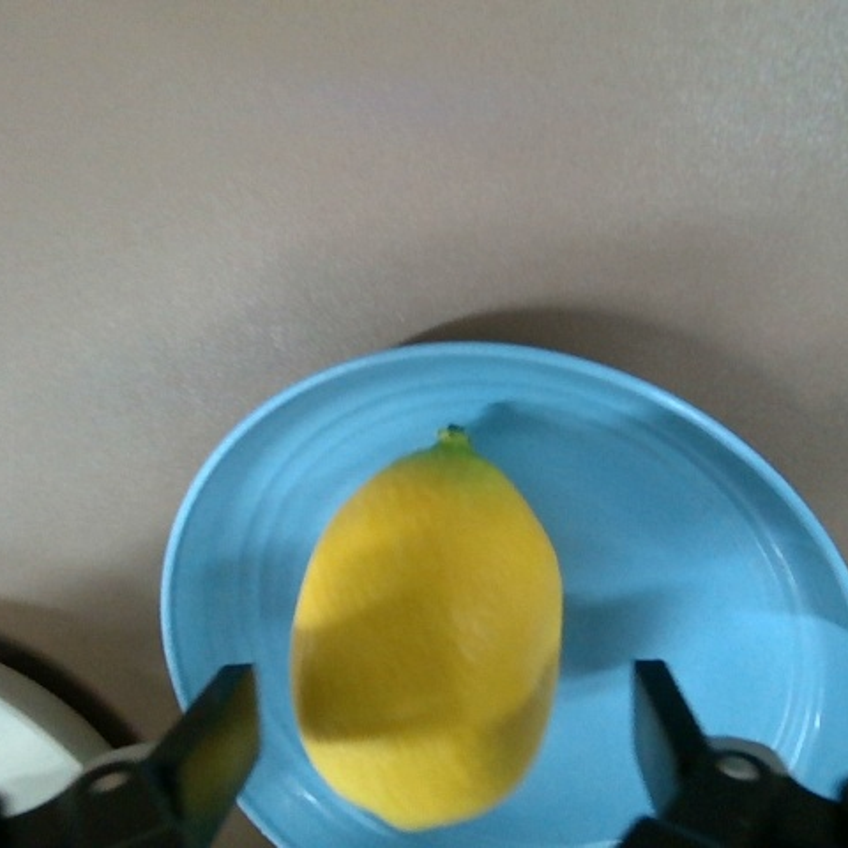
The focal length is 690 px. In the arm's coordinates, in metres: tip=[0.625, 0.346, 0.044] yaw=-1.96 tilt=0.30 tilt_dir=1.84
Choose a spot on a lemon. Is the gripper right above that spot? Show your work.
Lemon: pixel (426, 636)
Spot straight below the gripper: (446, 675)
Offset right in the picture ≈ 0.001 m
Offset up in the picture ≈ 0.022 m
Picture right, in the arm's axes = (cos(yaw), sin(yaw)) = (cos(-1.96), sin(-1.96)) = (-0.379, -0.925)
Picture up, in the arm's axes = (-sin(yaw), cos(yaw)) = (0.925, -0.379)
Move = offset right × picture right + offset up × picture up = 0.001 × (-0.379, -0.925) + 0.022 × (0.925, -0.379) = (0.020, -0.009) m
Goal = tip + move = (0.625, 0.346) + (0.020, -0.009) = (0.645, 0.337) m
Length of the move = √(0.020² + (-0.009)²) = 0.022 m
Lined up (within 0.02 m)? 0.022 ≥ 0.02, so no
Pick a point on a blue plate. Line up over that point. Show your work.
Blue plate: pixel (702, 566)
Spot straight below the gripper: (446, 675)
Offset right in the picture ≈ 0.059 m
Offset up in the picture ≈ 0.020 m
Picture right, in the arm's axes = (cos(yaw), sin(yaw)) = (cos(-1.96), sin(-1.96)) = (-0.379, -0.925)
Picture up, in the arm's axes = (-sin(yaw), cos(yaw)) = (0.925, -0.379)
Move = offset right × picture right + offset up × picture up = 0.059 × (-0.379, -0.925) + 0.020 × (0.925, -0.379) = (-0.004, -0.062) m
Goal = tip + move = (0.625, 0.346) + (-0.004, -0.062) = (0.621, 0.284) m
Length of the move = √((-0.004)² + (-0.062)²) = 0.062 m
Lined up already (within 0.02 m)? 0.062 ≥ 0.02, so no
